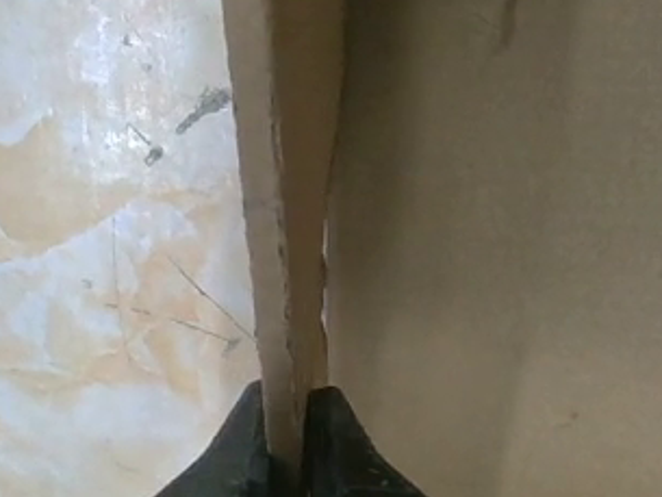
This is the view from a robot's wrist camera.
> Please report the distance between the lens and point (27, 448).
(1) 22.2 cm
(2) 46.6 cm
(1) 22.2 cm
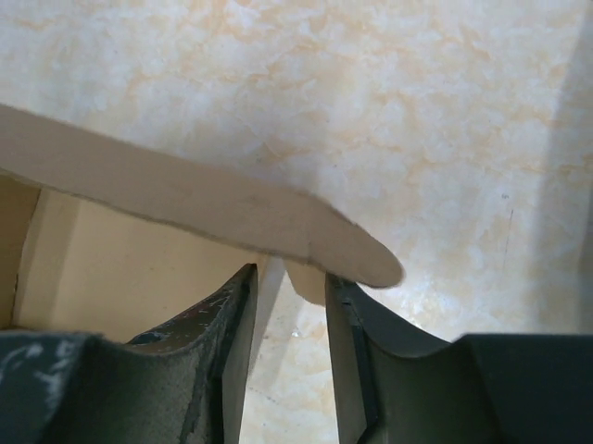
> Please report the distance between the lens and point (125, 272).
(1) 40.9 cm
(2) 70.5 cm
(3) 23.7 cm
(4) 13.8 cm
(1) 40.9 cm
